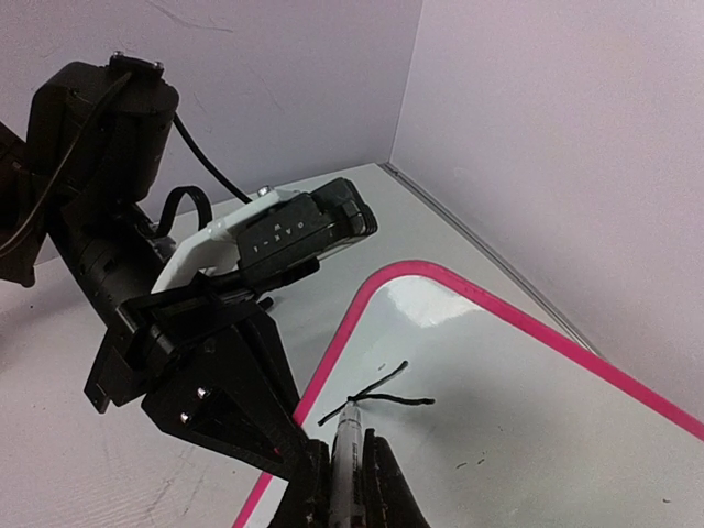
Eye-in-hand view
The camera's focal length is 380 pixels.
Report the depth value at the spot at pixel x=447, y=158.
24 inches.
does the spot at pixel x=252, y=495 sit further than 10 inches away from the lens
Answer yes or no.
No.
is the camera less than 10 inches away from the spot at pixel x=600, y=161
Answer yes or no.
No.
